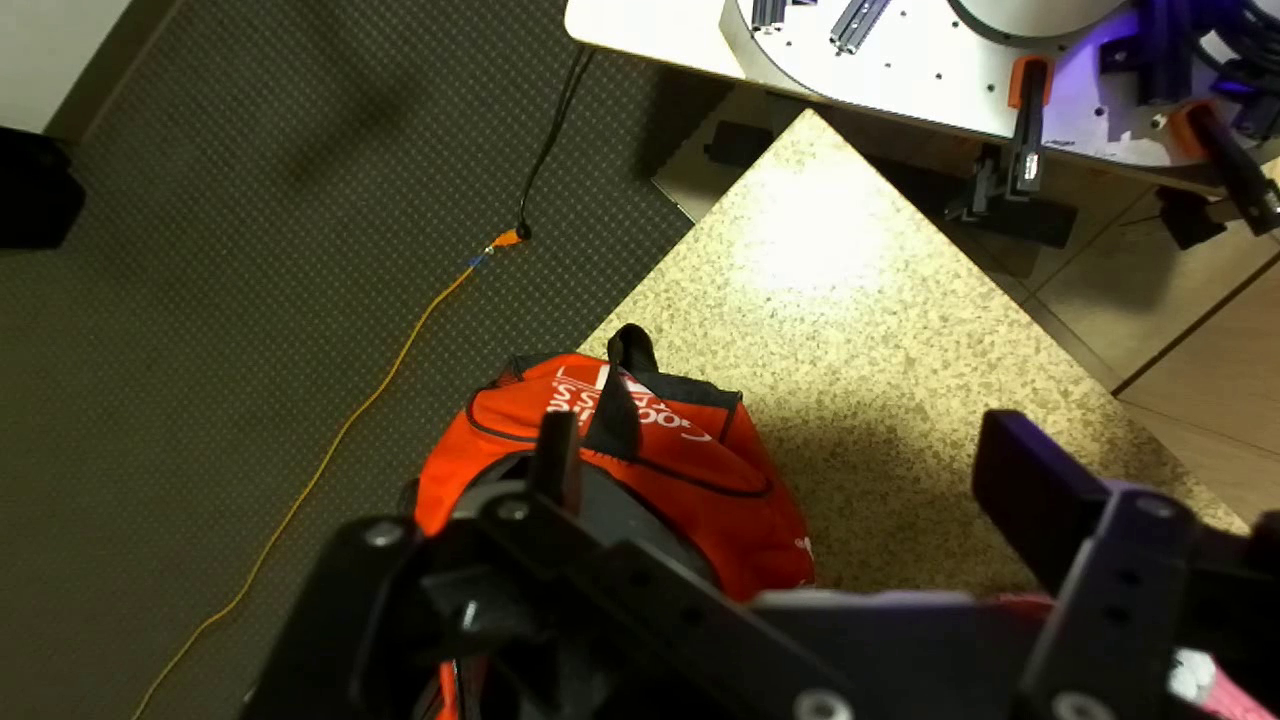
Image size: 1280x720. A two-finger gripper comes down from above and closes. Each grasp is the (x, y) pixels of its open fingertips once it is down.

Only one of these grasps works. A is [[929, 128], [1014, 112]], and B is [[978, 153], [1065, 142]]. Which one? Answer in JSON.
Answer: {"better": "B", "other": "finger_hits_object"}

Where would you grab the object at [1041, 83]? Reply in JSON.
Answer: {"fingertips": [[997, 129], [1052, 129]]}

